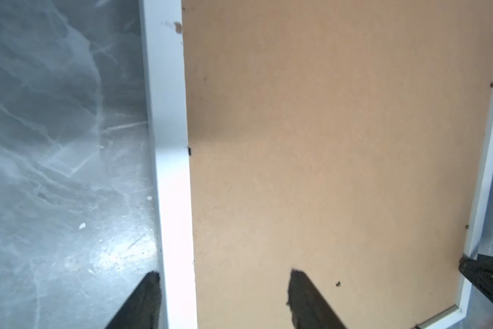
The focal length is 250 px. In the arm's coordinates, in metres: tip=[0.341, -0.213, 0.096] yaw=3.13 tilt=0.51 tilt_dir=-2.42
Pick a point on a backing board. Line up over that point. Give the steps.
Backing board: pixel (343, 108)
Going straight down, the gripper lands at: (184, 217)
Gap right in the picture ≈ 0.112 m
Gap up in the picture ≈ 0.059 m
Picture right, in the arm's axes = (cos(yaw), sin(yaw)) = (cos(3.13), sin(3.13)) = (-1.000, 0.012)
Picture up, in the arm's axes = (-sin(yaw), cos(yaw)) = (-0.012, -1.000)
Move = gap right · picture right + gap up · picture up = 0.112 · (-1.000, 0.012) + 0.059 · (-0.012, -1.000) = (-0.113, -0.058) m
Goal = tip + move = (0.341, -0.213) + (-0.113, -0.058) = (0.228, -0.271) m
Distance to move = √((-0.113)² + (-0.058)²) = 0.127 m
Lined up to begin with (within 0.02 m)? 0.127 ≥ 0.02, so no
